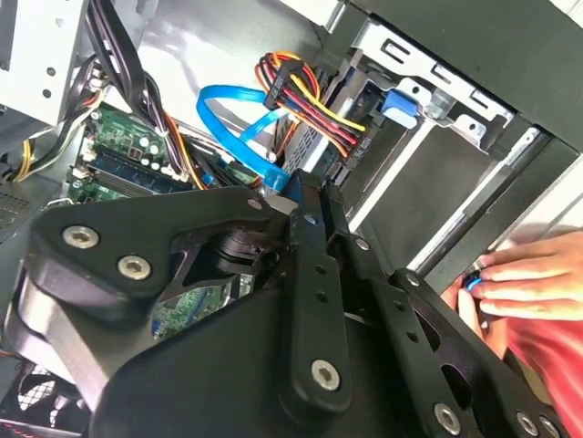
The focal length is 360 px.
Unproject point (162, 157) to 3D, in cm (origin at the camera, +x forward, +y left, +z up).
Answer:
(32.2, 11.3, 5.3)

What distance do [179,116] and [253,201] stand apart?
24.2 cm

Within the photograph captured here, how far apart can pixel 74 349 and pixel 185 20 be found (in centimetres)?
28.4

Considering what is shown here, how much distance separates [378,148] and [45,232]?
153 mm

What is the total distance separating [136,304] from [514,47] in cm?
16.3

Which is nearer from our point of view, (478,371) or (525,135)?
(478,371)

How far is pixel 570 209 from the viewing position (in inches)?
15.83

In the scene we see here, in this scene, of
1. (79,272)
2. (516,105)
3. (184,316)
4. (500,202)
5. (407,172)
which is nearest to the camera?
(79,272)

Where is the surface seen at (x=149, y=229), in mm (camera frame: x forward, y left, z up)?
(80, 31, -3)

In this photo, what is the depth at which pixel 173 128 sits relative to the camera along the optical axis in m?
0.258

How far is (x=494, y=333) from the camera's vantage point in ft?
1.426

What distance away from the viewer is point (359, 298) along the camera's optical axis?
0.338 feet

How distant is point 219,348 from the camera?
0.218 ft

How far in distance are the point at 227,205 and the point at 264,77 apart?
0.099 metres

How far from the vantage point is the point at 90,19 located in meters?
0.171

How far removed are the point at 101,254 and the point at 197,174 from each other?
221mm

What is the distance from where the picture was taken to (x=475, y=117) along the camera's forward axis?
0.562 feet

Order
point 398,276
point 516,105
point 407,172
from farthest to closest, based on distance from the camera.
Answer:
point 407,172
point 516,105
point 398,276

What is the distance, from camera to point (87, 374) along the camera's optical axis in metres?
0.063

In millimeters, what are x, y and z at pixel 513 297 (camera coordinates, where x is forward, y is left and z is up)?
(377, -236, -85)

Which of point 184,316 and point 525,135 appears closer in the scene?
point 525,135

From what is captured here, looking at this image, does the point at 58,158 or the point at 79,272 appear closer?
the point at 79,272

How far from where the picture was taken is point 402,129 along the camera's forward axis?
0.586 ft
